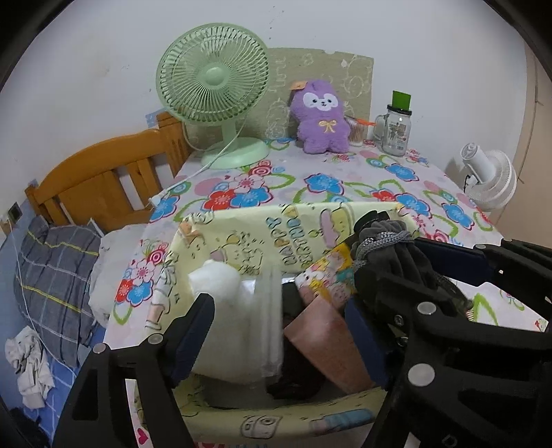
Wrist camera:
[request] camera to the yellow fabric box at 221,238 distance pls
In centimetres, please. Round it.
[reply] 18 cm
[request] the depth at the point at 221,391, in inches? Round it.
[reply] 6 in
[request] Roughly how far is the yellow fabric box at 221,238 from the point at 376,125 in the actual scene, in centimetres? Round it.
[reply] 56 cm
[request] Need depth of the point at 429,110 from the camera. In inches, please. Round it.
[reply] 20 in
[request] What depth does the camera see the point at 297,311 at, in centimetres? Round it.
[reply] 17 cm
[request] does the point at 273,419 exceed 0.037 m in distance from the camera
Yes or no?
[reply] yes
